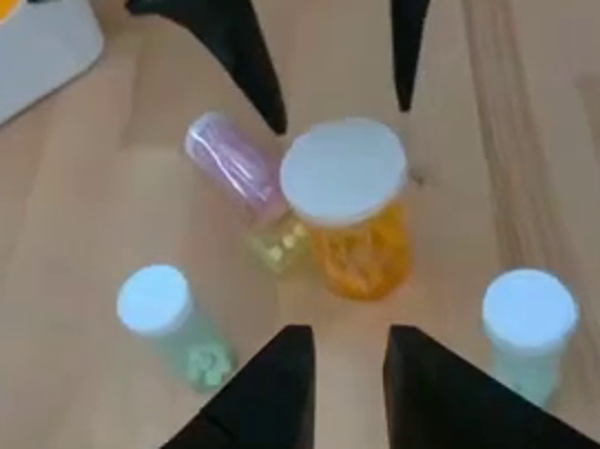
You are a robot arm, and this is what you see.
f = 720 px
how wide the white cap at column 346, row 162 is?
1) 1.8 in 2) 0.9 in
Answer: 1)
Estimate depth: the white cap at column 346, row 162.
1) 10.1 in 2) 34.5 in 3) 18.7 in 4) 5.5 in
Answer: 1)
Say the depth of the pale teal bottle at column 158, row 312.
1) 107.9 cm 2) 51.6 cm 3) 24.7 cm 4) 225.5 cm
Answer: 3)
